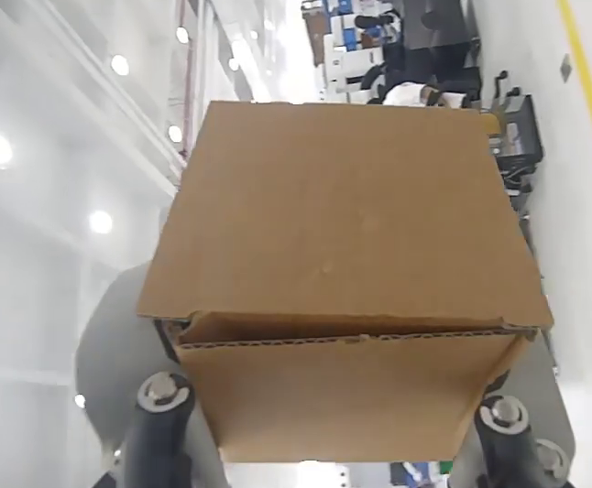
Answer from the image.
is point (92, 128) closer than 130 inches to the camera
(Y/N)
N
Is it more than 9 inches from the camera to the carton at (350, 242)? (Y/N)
N
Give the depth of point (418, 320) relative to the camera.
3.3 inches
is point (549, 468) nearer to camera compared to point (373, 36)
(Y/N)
Y
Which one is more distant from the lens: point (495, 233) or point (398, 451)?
point (398, 451)
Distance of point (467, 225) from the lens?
3.9 inches
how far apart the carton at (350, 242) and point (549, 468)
2.4 inches
